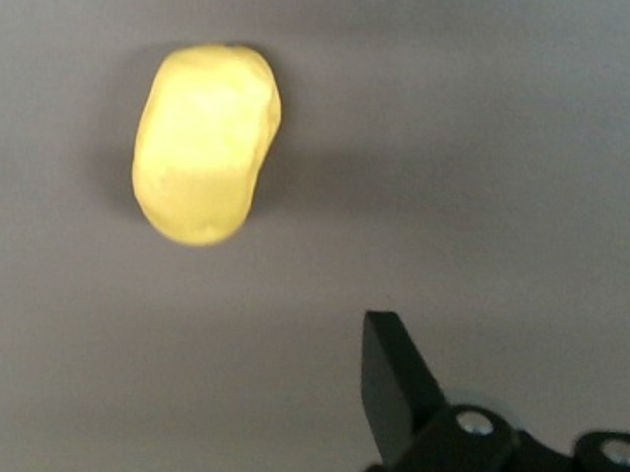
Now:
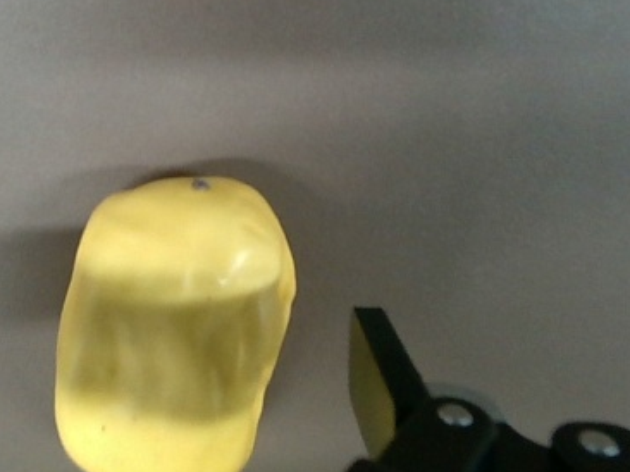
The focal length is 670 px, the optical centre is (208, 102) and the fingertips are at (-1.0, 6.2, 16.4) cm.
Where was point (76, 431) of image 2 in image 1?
[145, 181]
